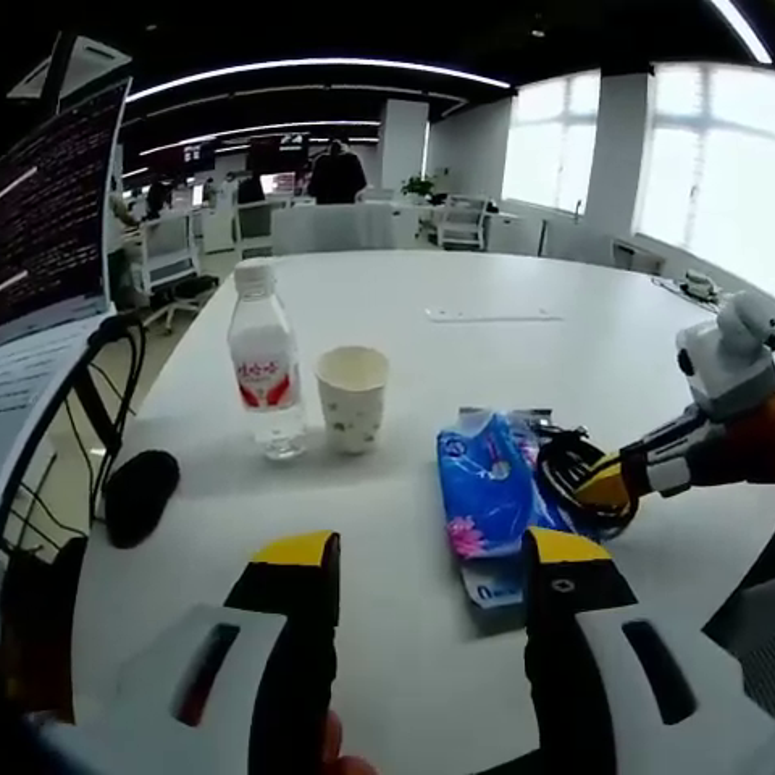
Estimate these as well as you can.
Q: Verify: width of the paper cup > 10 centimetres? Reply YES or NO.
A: NO
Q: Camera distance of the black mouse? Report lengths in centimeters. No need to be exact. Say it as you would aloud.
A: twenty-two centimetres
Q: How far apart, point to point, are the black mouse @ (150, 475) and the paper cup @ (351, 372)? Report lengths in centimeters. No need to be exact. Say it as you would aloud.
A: twenty-two centimetres
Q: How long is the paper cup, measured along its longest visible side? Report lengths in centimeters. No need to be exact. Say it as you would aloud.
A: ten centimetres
